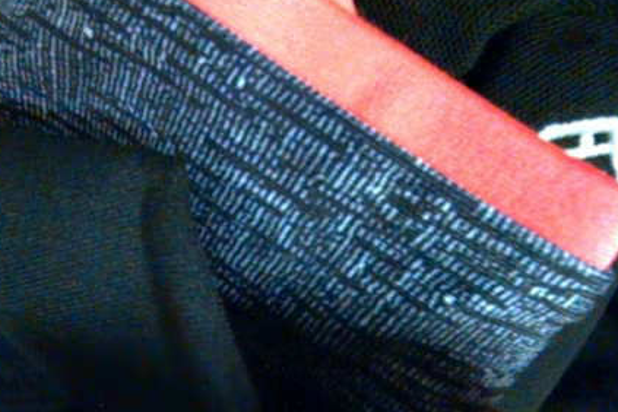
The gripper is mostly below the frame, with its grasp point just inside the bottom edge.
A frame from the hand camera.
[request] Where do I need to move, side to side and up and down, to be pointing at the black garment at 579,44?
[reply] Slide 0.045 m right and 0.067 m up.
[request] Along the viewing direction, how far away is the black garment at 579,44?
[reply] It's 0.070 m away.
